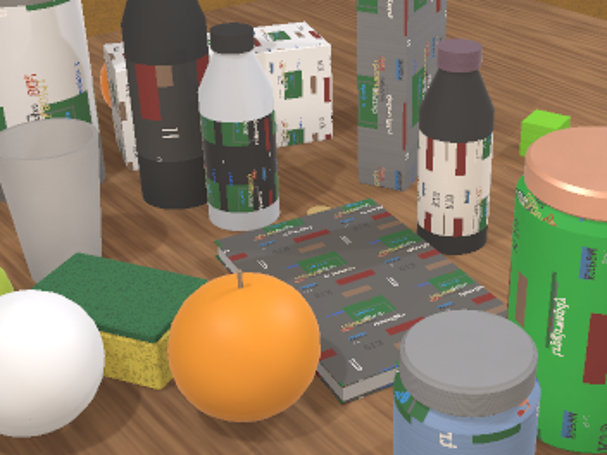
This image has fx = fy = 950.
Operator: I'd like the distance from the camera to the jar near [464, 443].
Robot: 37.6cm
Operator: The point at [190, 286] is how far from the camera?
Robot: 56.9cm
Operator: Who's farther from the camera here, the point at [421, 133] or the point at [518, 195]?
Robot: The point at [421, 133]
